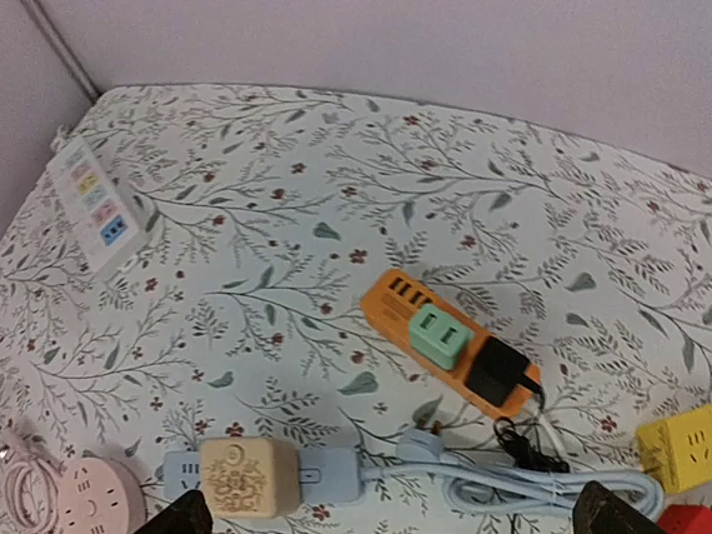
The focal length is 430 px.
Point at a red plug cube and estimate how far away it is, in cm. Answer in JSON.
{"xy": [691, 524], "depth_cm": 22.8}
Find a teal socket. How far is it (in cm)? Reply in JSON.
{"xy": [439, 337], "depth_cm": 29.0}
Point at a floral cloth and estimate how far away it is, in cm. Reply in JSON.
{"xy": [627, 270], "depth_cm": 37.5}
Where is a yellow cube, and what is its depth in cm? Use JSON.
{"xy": [686, 448], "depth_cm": 25.0}
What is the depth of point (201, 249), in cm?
43.5
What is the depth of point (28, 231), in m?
0.495
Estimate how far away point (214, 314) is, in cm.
40.1
